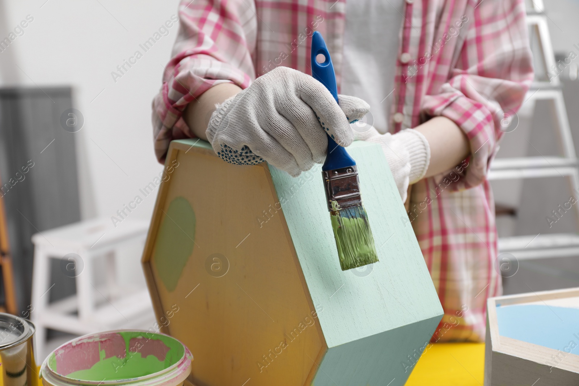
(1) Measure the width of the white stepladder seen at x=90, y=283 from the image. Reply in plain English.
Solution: 42.2 cm or so.
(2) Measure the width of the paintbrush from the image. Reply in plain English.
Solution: 3.0 cm or so.
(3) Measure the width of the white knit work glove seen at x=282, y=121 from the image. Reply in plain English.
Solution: 9.1 cm or so.
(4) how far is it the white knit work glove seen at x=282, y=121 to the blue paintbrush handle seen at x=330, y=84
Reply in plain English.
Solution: Looks like 5.6 cm.
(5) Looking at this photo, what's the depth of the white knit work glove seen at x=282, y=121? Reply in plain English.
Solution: Close to 59.0 cm.
